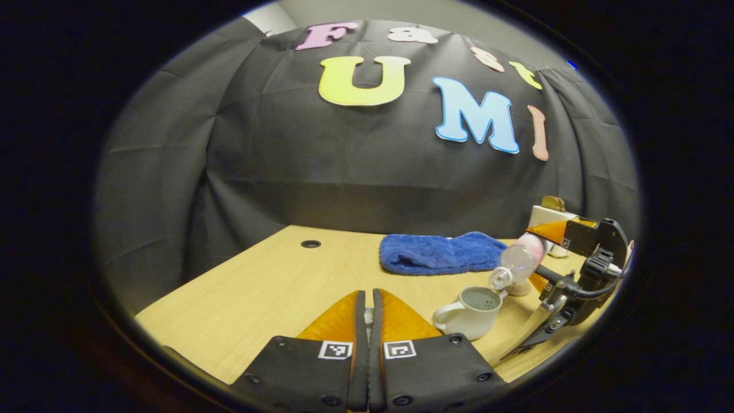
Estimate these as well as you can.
Q: Report the point-to-point distance between the surface at x=480, y=328 and the surface at x=336, y=133. I need it in centimeters.
A: 66.4
Q: closer one? the surface at x=344, y=241 / the surface at x=480, y=328
A: surface at x=480, y=328
Q: So how far away from us is the surface at x=417, y=156 in this picture? I need it in centimeters.
A: 57.3
Q: Less than 130 centimetres between the lens and the surface at x=300, y=133? Reply YES or NO.
A: YES
Q: What's the straight distance from the surface at x=387, y=115 over to the surface at x=344, y=241? I need it in centimeters.
A: 49.8
Q: Measure the straight-line distance from the surface at x=372, y=143 to the surface at x=417, y=156. I need it in centimeters.
A: 15.6
